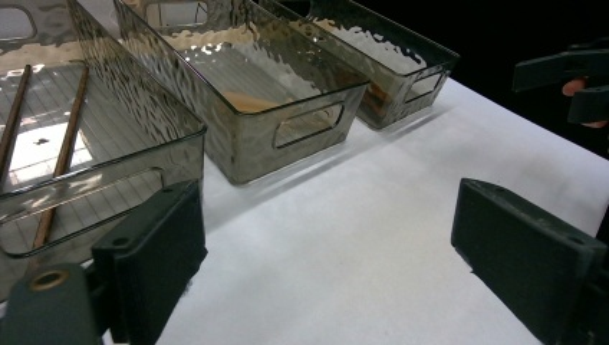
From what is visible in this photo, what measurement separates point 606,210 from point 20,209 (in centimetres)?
54.1

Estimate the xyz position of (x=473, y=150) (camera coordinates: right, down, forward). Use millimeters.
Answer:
(219, -29, 403)

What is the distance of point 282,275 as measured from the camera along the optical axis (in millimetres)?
223

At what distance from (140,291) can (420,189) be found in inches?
11.91

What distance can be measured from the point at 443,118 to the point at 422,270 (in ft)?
0.90

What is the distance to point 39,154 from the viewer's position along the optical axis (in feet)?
0.82

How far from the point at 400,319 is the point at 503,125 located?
1.293 feet

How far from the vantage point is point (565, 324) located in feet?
0.19

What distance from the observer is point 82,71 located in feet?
1.12

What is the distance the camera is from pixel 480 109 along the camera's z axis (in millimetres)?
498

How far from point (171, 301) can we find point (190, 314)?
0.13 metres

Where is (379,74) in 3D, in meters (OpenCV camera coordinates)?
(0.084, -0.110, 0.348)

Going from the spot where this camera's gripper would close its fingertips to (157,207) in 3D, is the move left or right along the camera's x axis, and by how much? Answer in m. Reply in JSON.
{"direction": "left", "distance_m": 0.047}

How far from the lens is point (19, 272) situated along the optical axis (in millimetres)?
168

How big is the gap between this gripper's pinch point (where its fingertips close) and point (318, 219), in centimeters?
15.7

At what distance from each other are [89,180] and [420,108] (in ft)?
1.33

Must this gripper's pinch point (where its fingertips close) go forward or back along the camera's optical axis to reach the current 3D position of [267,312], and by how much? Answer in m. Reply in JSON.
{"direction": "forward", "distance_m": 0.089}

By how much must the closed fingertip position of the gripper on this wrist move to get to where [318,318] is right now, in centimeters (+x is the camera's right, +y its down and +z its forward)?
(-0.1, 8.9, 9.3)

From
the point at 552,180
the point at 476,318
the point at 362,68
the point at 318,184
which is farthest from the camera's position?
the point at 552,180

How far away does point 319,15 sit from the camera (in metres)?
0.55

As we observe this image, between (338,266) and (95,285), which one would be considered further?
(338,266)

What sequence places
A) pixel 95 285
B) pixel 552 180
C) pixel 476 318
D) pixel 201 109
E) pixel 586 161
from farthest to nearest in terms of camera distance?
pixel 586 161
pixel 552 180
pixel 201 109
pixel 476 318
pixel 95 285

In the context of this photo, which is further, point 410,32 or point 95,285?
point 410,32

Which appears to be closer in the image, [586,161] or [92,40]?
[92,40]

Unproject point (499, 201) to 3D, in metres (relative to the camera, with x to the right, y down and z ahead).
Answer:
(0.043, 0.007, 0.069)

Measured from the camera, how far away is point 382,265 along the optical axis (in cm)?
24.7

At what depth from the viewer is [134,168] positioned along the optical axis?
0.18 metres
